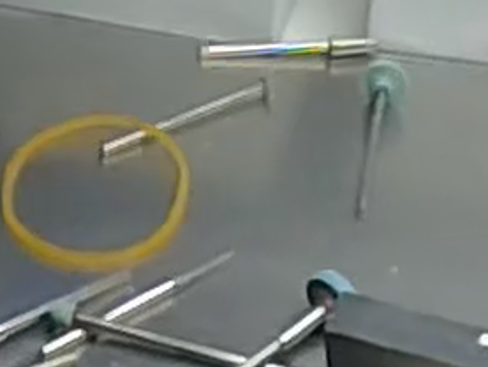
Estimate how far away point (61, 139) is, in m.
0.254
